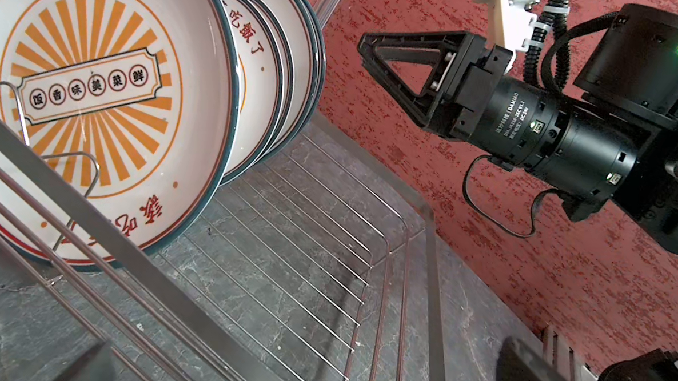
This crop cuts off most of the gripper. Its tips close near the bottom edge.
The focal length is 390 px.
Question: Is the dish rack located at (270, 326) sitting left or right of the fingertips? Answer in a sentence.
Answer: Aligning the TCP with the dish rack located at (270, 326) requires a shift to the left.

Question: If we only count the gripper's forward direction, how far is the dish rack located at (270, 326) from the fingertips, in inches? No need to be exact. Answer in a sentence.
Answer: Looking down the gripper's axis, the fingertips are behind the dish rack located at (270, 326) by 7 inches.

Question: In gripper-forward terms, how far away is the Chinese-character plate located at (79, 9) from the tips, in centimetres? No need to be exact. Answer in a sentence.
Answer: In the gripper's forward direction, the gap from the tips to the Chinese-character plate located at (79, 9) measures 19 centimetres.

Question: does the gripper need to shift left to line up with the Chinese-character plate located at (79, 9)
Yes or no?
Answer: yes

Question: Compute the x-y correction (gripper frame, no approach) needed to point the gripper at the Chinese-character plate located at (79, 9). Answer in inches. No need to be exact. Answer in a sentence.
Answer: The in-plane displacement from the gripper axis to the Chinese-character plate located at (79, 9) amounts to 5 inches to the left and 2 inches up.

